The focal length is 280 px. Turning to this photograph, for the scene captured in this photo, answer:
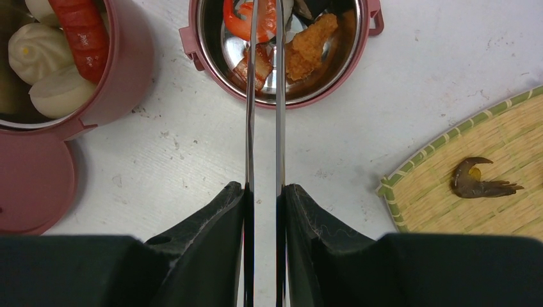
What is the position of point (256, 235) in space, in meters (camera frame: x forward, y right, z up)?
(0.312, -0.015, -0.092)

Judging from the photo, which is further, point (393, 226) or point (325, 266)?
point (393, 226)

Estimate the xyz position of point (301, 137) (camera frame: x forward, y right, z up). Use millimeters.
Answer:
(299, 35, 16)

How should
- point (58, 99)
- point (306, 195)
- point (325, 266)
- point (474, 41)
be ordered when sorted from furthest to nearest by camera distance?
point (474, 41) → point (58, 99) → point (306, 195) → point (325, 266)

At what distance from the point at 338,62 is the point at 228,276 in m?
0.208

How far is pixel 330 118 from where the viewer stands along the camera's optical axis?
297 millimetres

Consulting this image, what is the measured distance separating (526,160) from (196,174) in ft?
1.191

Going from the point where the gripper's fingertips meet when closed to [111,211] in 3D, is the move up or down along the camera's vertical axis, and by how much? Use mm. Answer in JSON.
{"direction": "down", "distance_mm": 46}

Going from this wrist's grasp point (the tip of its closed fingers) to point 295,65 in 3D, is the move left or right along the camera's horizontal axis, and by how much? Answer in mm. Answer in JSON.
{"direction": "right", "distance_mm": 27}

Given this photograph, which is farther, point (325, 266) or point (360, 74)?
point (360, 74)

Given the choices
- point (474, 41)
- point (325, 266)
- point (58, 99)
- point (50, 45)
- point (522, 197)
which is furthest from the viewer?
point (522, 197)

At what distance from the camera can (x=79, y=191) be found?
0.299 m

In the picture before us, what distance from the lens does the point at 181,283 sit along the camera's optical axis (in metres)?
0.050

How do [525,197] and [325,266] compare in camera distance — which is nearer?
[325,266]

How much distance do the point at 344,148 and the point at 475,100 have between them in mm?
152

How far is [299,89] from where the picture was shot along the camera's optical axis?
0.869 ft

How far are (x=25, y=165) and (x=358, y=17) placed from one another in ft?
1.150

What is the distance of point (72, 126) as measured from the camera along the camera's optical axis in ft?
0.651

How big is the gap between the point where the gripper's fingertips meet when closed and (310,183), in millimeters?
165

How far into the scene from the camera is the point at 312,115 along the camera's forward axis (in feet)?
0.970

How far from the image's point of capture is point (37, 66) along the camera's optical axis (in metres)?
0.241

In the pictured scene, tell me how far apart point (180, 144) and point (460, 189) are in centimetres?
30.5

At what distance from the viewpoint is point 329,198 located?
0.309 metres

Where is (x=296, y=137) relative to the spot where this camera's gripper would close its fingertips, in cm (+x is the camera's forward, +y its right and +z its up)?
(14.9, 3.2, 3.5)

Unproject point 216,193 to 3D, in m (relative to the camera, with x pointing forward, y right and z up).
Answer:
(0.304, -0.058, -0.044)

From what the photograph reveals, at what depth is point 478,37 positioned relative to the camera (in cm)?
28.9

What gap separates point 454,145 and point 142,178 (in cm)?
33.8
